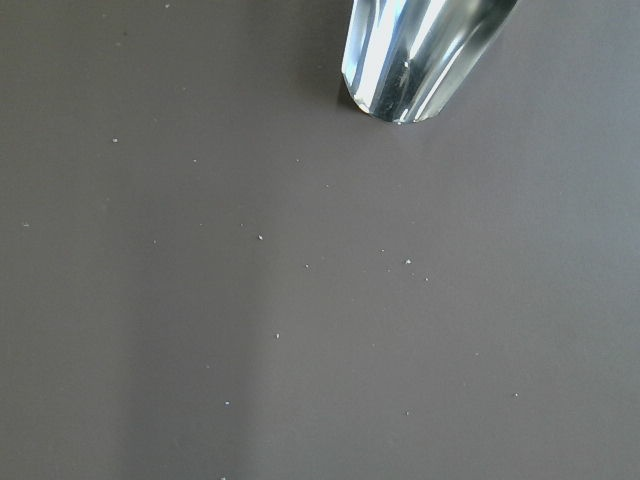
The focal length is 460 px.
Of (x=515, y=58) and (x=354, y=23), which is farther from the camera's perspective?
(x=515, y=58)

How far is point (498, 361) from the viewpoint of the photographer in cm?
32.7

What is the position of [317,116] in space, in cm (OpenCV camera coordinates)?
(-0.3, -8.3, 31.5)

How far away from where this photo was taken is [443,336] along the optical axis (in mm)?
325

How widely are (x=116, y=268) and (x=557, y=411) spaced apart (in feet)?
1.074

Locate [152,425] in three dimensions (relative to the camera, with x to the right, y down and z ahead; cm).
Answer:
(-12.0, 13.3, 32.9)

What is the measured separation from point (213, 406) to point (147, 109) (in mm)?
212

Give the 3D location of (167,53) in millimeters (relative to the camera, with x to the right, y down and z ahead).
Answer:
(-104, -125, 312)

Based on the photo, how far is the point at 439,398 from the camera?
328 millimetres

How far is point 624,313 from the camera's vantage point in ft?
1.066

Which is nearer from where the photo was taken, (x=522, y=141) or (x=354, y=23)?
(x=354, y=23)

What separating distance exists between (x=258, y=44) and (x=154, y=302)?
0.191 metres

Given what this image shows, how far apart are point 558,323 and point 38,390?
371 mm

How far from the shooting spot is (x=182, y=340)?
0.325 metres

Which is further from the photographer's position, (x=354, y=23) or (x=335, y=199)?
(x=335, y=199)

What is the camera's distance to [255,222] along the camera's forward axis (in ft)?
1.048

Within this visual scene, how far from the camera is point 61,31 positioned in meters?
0.310

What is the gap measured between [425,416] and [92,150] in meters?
0.297

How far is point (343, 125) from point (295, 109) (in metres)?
0.034

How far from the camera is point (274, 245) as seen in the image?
1.052 ft

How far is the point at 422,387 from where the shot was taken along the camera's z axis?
1.075 feet
